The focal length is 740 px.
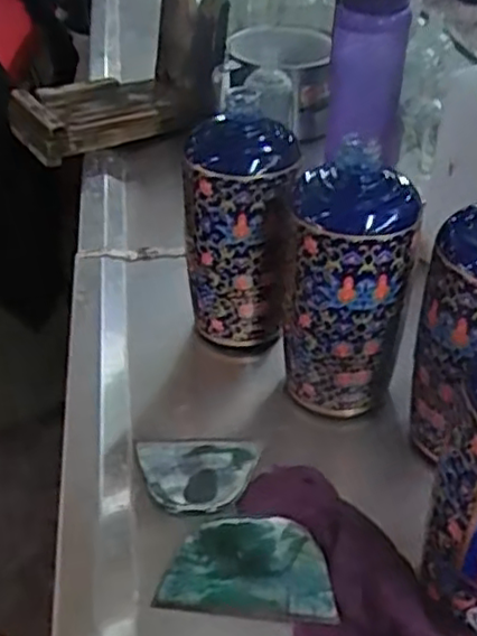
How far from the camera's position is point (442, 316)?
41.8cm

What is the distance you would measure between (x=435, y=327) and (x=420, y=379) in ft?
0.14

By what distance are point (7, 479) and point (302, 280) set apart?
0.93 m

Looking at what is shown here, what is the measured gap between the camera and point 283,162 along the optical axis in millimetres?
494

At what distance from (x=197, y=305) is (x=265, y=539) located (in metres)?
0.20

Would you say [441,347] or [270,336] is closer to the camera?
[441,347]

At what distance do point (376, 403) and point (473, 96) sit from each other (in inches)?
9.98

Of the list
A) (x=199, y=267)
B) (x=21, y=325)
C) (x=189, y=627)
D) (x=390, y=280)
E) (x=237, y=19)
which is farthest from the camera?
(x=21, y=325)

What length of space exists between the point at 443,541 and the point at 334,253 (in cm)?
17.0

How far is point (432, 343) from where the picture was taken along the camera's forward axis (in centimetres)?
43.3

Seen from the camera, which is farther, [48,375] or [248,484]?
[48,375]

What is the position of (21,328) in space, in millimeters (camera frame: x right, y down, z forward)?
(-430, 21, 1488)

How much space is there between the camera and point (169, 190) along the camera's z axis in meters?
0.75

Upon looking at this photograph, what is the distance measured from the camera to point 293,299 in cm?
47.5

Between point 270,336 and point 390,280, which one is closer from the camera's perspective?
point 390,280

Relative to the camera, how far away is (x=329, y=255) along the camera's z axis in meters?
0.43

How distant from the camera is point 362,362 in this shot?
1.575 feet

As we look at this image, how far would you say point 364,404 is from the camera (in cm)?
50.9

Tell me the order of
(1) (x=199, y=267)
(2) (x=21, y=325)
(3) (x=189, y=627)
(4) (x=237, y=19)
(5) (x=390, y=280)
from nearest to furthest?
(3) (x=189, y=627), (5) (x=390, y=280), (1) (x=199, y=267), (4) (x=237, y=19), (2) (x=21, y=325)

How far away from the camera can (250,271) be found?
52.5 centimetres

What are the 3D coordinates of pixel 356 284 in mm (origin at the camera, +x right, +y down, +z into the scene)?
(71, -20, 441)

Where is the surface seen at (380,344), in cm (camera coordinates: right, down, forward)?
(9.1, 1.7, 47.6)

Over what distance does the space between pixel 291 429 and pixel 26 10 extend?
111.4 cm
